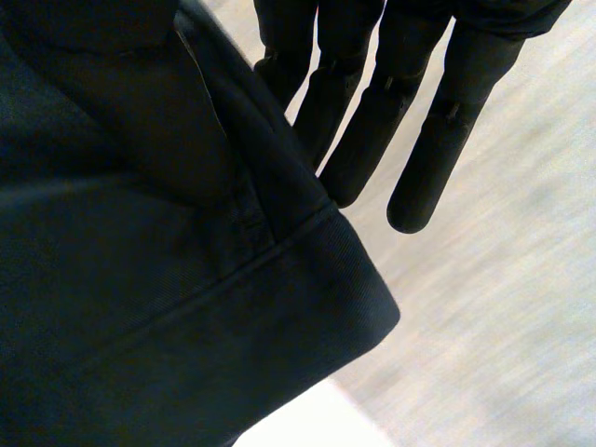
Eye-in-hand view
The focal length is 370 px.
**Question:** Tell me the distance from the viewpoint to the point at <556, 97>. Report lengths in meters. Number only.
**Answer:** 0.462

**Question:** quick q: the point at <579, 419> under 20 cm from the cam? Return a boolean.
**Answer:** False

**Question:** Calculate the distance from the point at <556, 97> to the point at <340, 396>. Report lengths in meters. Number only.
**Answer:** 0.490

